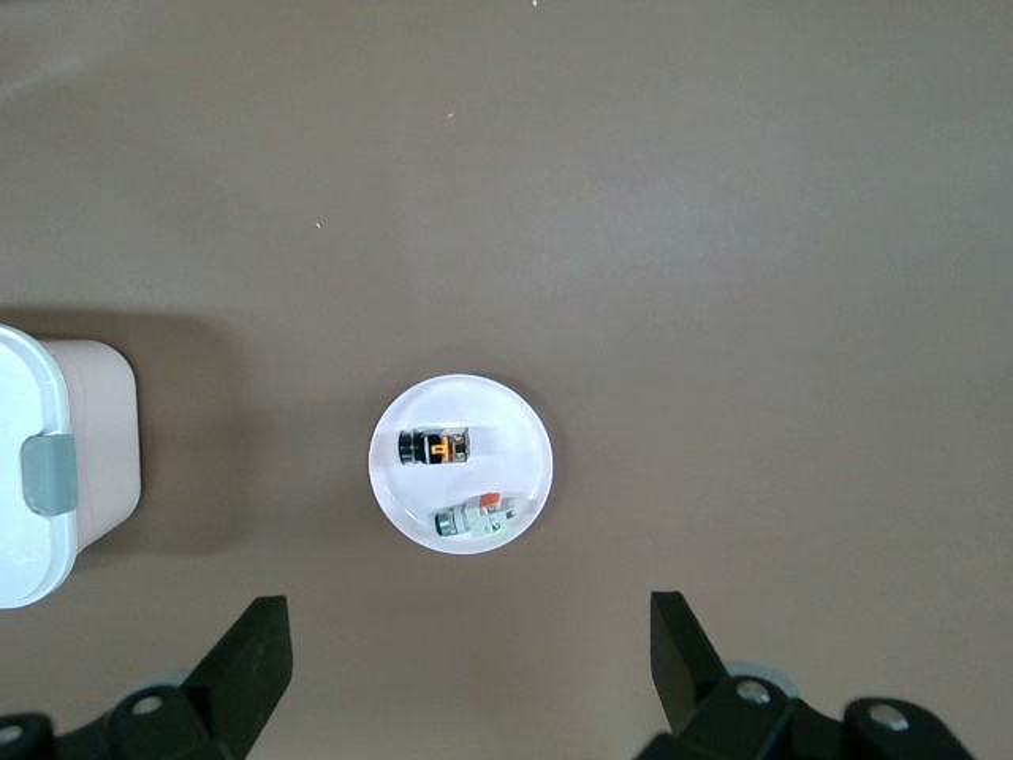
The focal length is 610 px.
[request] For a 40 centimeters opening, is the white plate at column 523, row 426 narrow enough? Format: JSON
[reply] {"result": true}
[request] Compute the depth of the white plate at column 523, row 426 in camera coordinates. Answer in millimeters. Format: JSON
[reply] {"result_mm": 613}
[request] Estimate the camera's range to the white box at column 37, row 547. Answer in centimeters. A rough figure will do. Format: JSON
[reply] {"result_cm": 49}
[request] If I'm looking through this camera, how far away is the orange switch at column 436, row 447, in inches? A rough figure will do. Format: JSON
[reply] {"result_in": 23}
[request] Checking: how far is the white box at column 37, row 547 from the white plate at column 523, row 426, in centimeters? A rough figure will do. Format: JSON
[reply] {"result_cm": 42}
